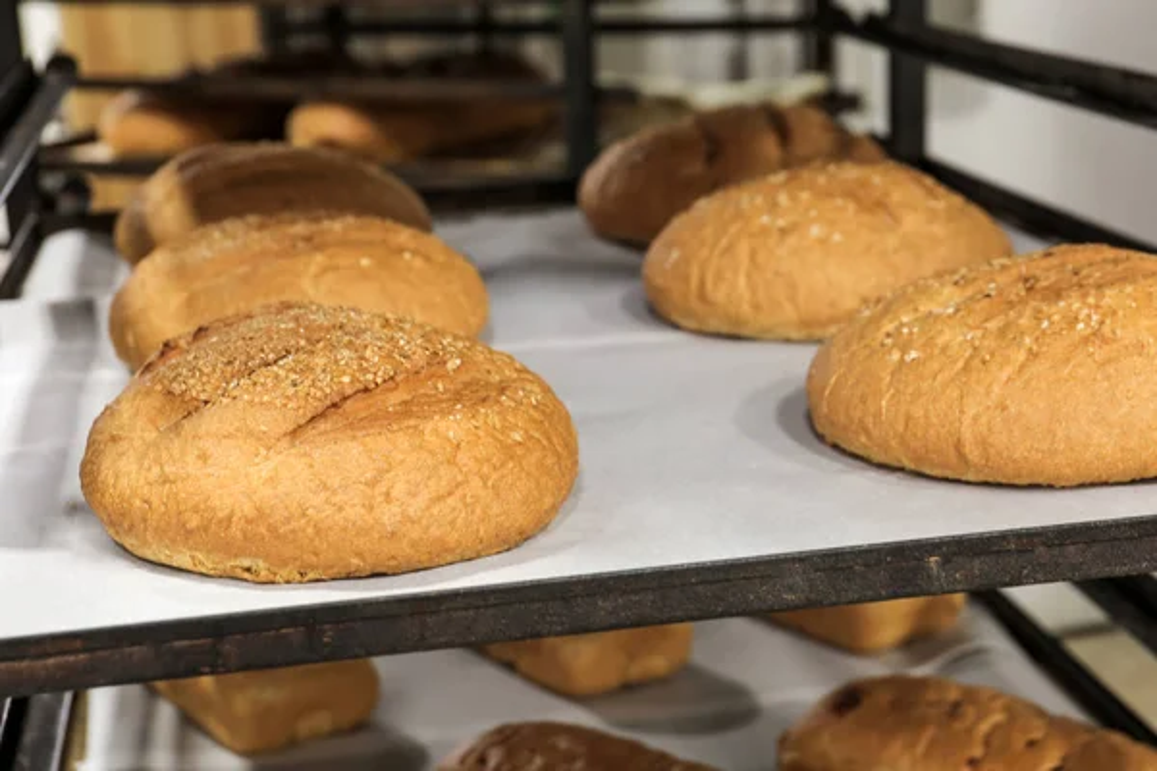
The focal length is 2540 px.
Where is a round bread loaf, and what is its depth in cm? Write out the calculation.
Pixel: (328, 448)
Endpoints: (85, 455), (575, 440)
Apparent span = sqrt((575 - 85)^2 + (455 - 440)^2) = 490 px
Actual span ≈ 22.0 cm
Distance from the camera = focal length * actual span / apparent span = 2540 * 22.0 / 490 = 114.0 cm
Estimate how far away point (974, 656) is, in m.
1.585
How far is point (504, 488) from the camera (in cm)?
113.6
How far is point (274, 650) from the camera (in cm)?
107.2
